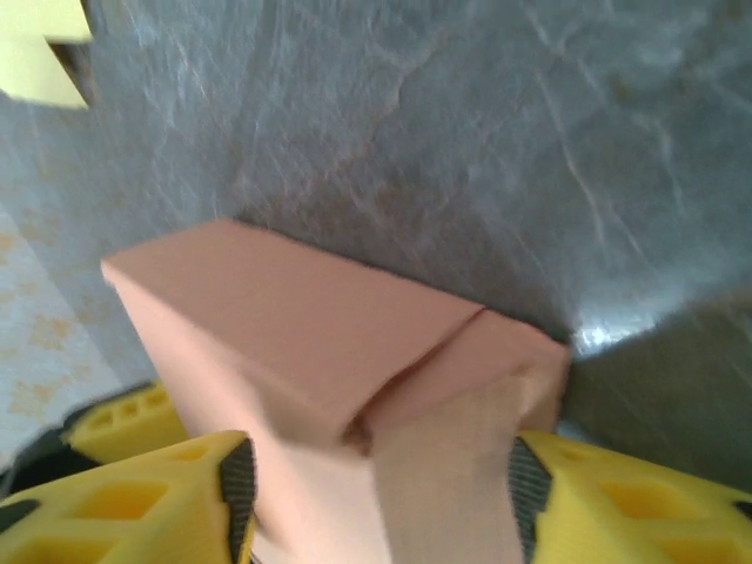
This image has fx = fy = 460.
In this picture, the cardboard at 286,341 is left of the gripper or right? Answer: Should be left.
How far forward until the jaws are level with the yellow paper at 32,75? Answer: 5.5 in in the pointing direction.
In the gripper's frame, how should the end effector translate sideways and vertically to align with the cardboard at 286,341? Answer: It's 0.8 in left and 0.8 in up in the gripper's frame.
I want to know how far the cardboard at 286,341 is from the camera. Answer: About 3.6 in.
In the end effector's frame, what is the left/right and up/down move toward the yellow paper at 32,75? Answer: Shift 5.8 in left and 2.6 in up.
